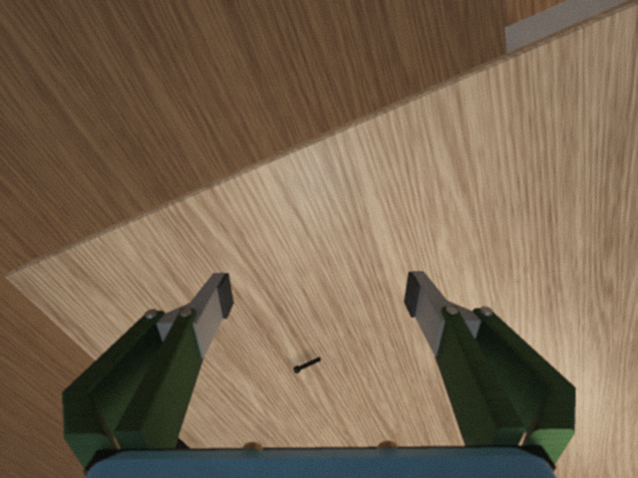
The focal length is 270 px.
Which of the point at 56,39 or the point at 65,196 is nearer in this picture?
the point at 56,39

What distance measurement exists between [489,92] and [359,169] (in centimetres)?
9.6

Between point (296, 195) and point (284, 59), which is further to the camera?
point (284, 59)

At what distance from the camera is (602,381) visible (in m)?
0.301

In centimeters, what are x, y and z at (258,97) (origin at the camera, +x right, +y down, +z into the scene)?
(-16.3, -38.4, 73.5)

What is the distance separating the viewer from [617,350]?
0.280 m

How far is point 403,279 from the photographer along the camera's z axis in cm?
24.1

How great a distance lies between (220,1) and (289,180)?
28.25 inches

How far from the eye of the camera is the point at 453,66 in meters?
0.705

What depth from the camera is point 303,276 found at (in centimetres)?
24.0

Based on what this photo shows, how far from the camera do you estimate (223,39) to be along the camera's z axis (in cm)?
67.9

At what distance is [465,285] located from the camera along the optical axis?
0.801ft

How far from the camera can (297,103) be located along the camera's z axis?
74.1cm

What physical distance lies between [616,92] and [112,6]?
95.5 cm

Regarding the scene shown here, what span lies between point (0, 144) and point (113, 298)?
3.166 feet

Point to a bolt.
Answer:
(306,364)

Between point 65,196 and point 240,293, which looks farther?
point 65,196

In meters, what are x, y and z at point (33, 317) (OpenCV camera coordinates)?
(-1.118, 0.306, 1.064)
